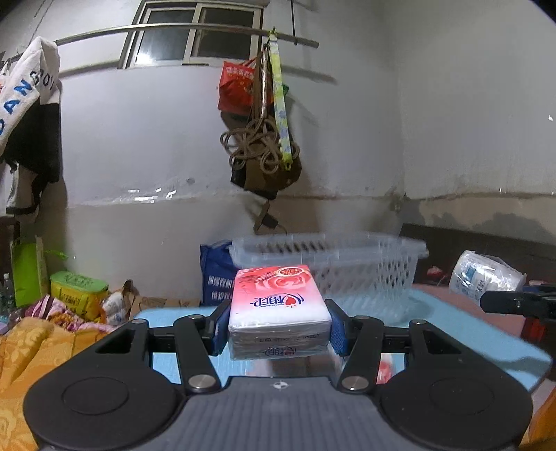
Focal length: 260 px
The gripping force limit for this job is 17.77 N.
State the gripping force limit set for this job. The gripping force limit is 17.77 N.
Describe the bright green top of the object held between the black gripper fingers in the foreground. The top of the held object is red, not bright green.
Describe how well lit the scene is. The scene is brightly lit, with the main objects clearly visible.
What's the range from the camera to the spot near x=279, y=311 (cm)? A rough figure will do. Approx. 13 centimetres
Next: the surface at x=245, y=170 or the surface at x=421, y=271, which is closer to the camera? The surface at x=245, y=170
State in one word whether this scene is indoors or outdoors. Indoors
